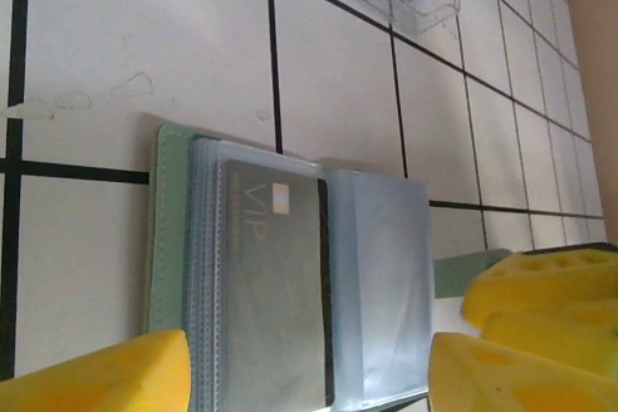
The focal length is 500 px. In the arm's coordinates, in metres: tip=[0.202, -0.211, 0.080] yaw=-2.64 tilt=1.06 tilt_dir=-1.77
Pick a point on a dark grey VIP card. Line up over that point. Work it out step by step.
Dark grey VIP card: at (273, 297)
Spot straight below the gripper: (112, 340)
Offset right in the image: about 0.050 m
Offset up in the image: about 0.014 m
Image right, in the arm's axes = (cos(yaw), sin(yaw)) = (cos(-2.64), sin(-2.64)) = (-0.877, -0.481)
Image up, in the arm's axes = (-sin(yaw), cos(yaw)) = (0.481, -0.877)
Move = offset right * image right + offset up * image up = 0.050 * (-0.877, -0.481) + 0.014 * (0.481, -0.877) = (-0.037, -0.036) m
Goal = tip + move = (0.202, -0.211) + (-0.037, -0.036) = (0.165, -0.247) m
Length of the move = sqrt((-0.037)^2 + (-0.036)^2) = 0.052 m
Lined up before moving (within 0.02 m)? 0.052 >= 0.02, so no
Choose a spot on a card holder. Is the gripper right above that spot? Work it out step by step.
Card holder: at (384, 284)
Spot straight below the gripper: (112, 340)
Offset right in the image: about 0.121 m
Offset up in the image: about 0.020 m
Image right, in the arm's axes = (cos(yaw), sin(yaw)) = (cos(-2.64), sin(-2.64)) = (-0.877, -0.481)
Image up, in the arm's axes = (-sin(yaw), cos(yaw)) = (0.481, -0.877)
Move = offset right * image right + offset up * image up = 0.121 * (-0.877, -0.481) + 0.020 * (0.481, -0.877) = (-0.096, -0.076) m
Goal = tip + move = (0.202, -0.211) + (-0.096, -0.076) = (0.106, -0.287) m
Length of the move = sqrt((-0.096)^2 + (-0.076)^2) = 0.122 m
Lined up (within 0.02 m)? 0.122 >= 0.02, so no
